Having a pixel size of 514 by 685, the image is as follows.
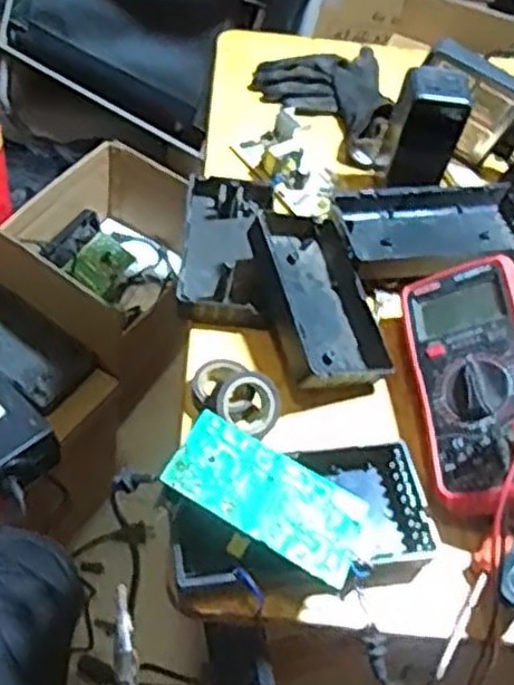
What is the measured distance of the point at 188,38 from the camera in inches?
48.91

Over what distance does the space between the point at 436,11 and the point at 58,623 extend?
126.9 centimetres

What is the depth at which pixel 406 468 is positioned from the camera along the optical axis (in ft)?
1.85

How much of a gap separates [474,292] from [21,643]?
426 mm

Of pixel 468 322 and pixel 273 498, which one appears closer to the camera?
pixel 273 498

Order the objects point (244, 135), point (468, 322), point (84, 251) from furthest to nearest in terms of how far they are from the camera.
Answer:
1. point (84, 251)
2. point (244, 135)
3. point (468, 322)

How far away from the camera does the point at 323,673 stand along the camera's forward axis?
88.7cm

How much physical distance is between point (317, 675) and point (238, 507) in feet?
1.55

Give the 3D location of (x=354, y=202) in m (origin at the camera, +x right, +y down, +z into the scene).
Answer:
(0.087, -0.126, 0.702)

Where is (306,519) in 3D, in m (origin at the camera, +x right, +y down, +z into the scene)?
(0.029, 0.107, 0.503)

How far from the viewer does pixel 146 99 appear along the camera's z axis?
4.540 feet

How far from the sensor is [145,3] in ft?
4.00

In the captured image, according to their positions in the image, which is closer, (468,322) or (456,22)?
(468,322)

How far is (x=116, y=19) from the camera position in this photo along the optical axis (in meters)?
1.27

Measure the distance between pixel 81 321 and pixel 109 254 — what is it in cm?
26.3

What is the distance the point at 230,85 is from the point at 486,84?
10.32 inches

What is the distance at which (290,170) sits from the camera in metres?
0.74

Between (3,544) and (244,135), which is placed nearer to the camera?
(3,544)

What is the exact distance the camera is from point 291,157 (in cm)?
73.5

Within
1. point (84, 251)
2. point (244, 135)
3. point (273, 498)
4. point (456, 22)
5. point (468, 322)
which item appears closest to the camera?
point (273, 498)

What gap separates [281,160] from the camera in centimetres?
73.1

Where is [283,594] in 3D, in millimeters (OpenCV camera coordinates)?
(16, 156, 517)
